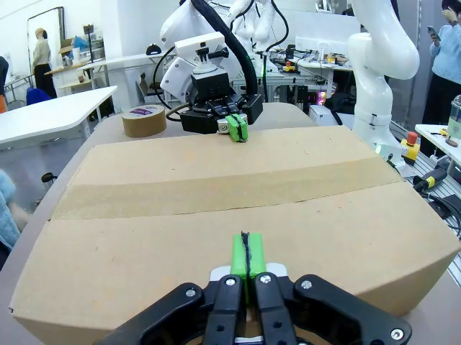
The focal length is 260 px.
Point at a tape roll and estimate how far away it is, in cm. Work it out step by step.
Location: (145, 119)
Endpoints: (123, 125), (166, 117)
Apparent span = sqrt((166 - 123)^2 + (125 - 117)^2) = 44 px
Physical span: about 10.5 cm
Depth = focal length * physical span / apparent span = 260 * 10.5 / 44 = 62.0 cm
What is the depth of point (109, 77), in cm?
314.9
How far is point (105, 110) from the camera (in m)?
3.61
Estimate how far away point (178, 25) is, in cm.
42.5
